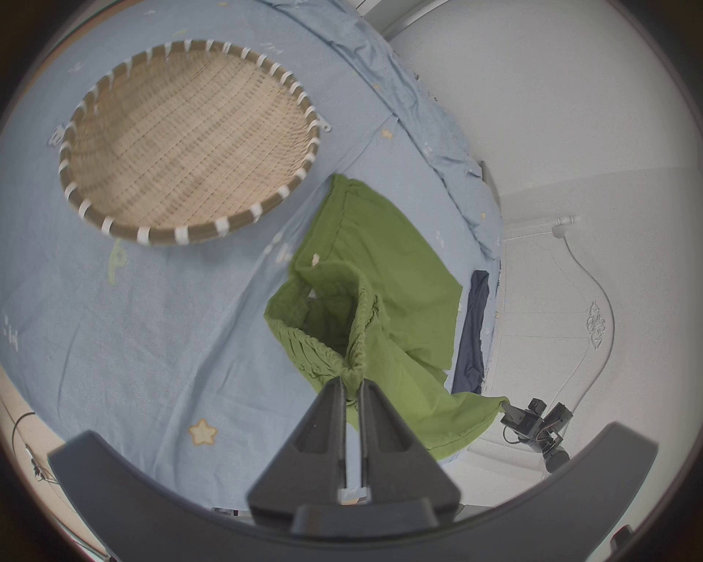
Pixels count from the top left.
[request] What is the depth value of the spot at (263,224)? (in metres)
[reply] Looks like 0.208 metres.
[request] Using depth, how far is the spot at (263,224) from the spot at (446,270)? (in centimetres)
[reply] roughly 44.7 centimetres
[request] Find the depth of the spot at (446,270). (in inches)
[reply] Close to 18.7 inches.
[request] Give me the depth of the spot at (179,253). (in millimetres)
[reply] Looks like 151 millimetres.
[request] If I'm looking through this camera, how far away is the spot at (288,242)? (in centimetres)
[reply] Somewhere near 22.6 centimetres.
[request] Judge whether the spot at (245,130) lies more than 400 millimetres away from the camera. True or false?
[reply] false
